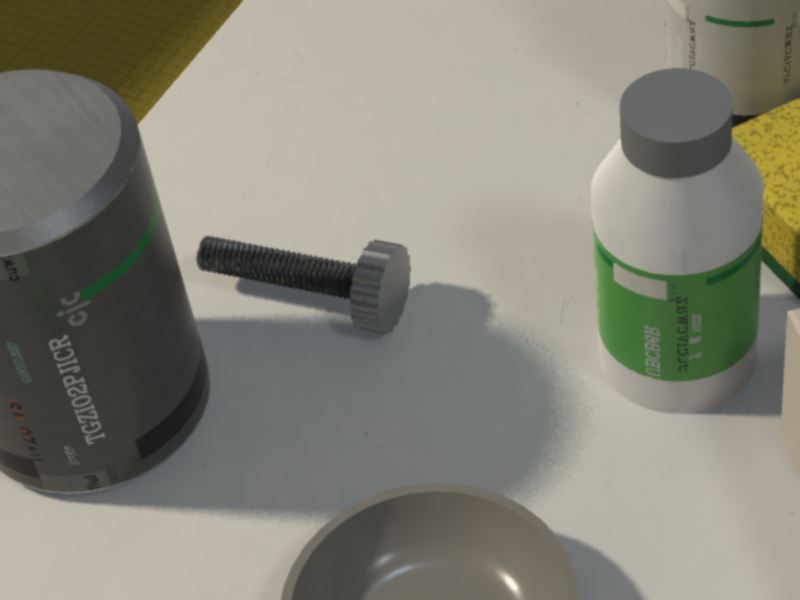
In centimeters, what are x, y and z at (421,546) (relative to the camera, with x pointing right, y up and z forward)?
(0.6, -7.0, 52.1)

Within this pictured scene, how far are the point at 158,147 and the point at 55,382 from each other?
16.5 cm

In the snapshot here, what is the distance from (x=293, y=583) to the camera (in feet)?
1.651

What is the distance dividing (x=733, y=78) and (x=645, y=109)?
0.108 metres

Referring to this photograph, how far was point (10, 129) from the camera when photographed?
1.659 ft

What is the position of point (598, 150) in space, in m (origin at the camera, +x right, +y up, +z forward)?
(0.068, 0.051, 0.634)

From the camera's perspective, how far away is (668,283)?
51.1 centimetres

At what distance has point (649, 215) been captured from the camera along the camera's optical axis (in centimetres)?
50.0

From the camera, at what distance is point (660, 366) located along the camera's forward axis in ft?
1.764

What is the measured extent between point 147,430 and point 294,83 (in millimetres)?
181

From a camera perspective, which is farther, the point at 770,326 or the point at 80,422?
the point at 770,326

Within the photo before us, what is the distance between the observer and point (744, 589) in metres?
0.507

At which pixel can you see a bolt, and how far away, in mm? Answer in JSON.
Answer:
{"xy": [358, 283], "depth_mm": 570}

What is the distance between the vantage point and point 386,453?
55.4 centimetres

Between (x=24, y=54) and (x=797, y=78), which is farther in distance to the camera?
(x=24, y=54)

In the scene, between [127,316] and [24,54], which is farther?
[24,54]

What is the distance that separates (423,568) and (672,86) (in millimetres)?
150

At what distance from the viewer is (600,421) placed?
55.3 centimetres
